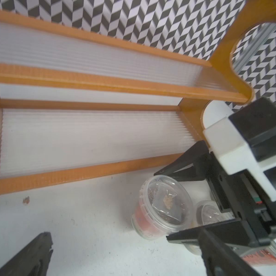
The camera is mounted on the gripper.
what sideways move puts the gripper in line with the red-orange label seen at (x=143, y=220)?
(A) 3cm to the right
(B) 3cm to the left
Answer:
A
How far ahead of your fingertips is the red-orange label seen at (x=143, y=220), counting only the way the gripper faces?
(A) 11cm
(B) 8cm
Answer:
B
